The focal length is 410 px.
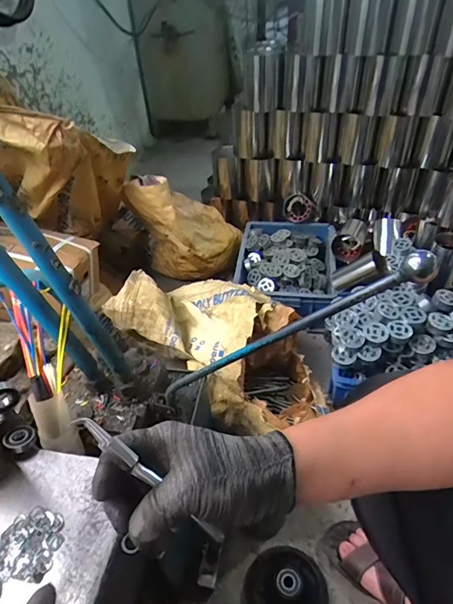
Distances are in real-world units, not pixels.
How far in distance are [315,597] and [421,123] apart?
4.541ft

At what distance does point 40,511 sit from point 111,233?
109.4cm

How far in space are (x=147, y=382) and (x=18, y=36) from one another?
1369 millimetres

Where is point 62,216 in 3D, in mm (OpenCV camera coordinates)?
(-456, -238, 1128)

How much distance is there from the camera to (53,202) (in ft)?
3.52

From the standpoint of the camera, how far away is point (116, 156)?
3.576 ft

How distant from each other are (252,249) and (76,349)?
82.9 centimetres

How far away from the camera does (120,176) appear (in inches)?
46.00

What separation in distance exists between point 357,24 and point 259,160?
1.607 ft

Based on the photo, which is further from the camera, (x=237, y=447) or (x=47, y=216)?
(x=47, y=216)

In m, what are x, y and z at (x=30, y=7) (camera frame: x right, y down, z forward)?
(-0.657, -0.986, 1.355)

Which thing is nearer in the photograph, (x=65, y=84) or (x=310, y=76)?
(x=310, y=76)

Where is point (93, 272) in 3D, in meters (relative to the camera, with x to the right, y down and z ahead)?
(-0.350, -0.078, 1.066)

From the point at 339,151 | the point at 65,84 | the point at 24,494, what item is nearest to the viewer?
the point at 24,494

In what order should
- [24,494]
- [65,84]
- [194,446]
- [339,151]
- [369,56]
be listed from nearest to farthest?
[194,446], [24,494], [369,56], [339,151], [65,84]

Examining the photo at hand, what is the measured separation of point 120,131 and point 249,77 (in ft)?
3.23

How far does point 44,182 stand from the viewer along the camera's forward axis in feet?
3.27

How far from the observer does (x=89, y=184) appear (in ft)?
3.59

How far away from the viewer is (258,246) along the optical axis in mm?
1332

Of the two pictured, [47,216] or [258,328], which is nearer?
[258,328]

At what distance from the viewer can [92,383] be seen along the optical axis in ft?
2.06

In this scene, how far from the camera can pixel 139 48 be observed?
2.37 meters

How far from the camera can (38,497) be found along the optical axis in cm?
45.0
